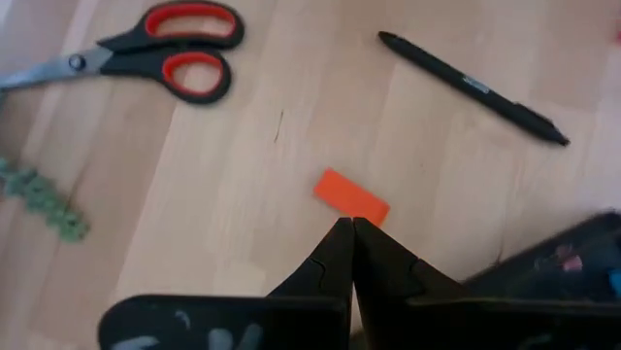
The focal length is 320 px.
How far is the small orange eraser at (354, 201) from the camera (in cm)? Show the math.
Physical size ~ 5.1 cm
Edge pixels: (318, 180), (385, 220)
Size in the image = sqrt((385 - 318)**2 + (220 - 180)**2) = 78 px
Distance from the camera = focal length * physical size / size in the image = 320 * 5.1 / 78 = 20.9 cm
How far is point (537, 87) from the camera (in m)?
0.22
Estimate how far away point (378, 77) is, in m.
0.22
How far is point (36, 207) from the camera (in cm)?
20.1
